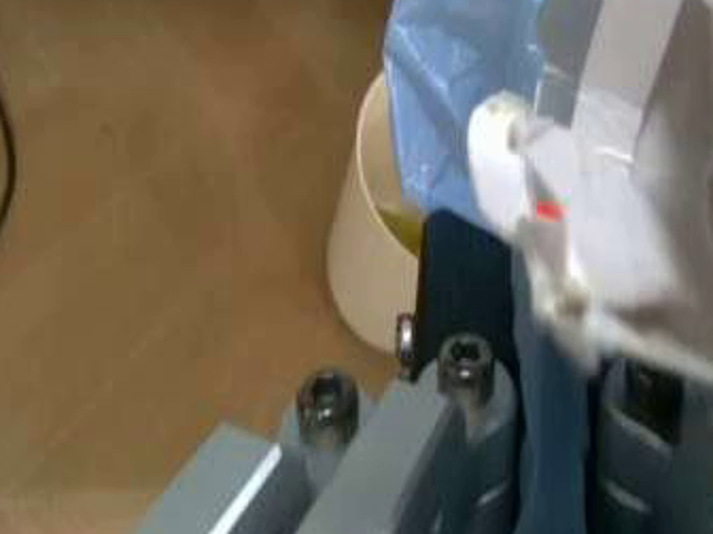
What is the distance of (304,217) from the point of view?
3.199 ft

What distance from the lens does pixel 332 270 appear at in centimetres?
91.2

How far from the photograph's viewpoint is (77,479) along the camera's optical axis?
2.663 feet

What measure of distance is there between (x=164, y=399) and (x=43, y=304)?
0.520 ft

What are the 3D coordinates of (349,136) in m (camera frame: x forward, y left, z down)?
(1.035, 0.008, -0.146)

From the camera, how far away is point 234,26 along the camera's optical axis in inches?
40.81

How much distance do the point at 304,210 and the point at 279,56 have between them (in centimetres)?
19.3

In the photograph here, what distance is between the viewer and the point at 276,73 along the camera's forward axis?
103.4 cm

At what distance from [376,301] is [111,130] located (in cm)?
39.1

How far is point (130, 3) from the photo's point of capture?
100.4cm

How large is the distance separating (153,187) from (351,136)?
280 millimetres

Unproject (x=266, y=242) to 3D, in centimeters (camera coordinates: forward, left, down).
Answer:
(95.0, 11.6, -2.6)

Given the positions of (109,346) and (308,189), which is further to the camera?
(308,189)

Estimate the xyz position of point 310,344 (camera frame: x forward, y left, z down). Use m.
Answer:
(0.921, 0.055, 0.074)

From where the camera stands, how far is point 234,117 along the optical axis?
99.3cm

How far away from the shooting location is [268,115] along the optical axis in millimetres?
1007

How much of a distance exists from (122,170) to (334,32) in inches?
13.95

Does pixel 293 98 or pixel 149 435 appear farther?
pixel 293 98

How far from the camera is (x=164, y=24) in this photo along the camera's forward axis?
100.8 cm

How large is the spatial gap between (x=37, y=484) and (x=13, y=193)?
26.1 cm
